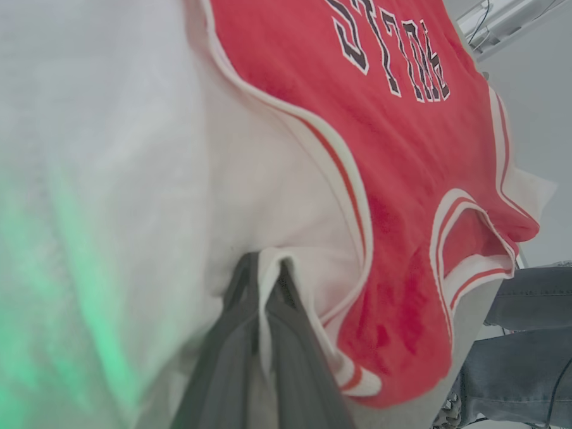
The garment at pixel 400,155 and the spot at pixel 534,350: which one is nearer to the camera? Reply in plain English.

Of the garment at pixel 400,155 and the spot at pixel 534,350, the camera is closer to the garment at pixel 400,155.

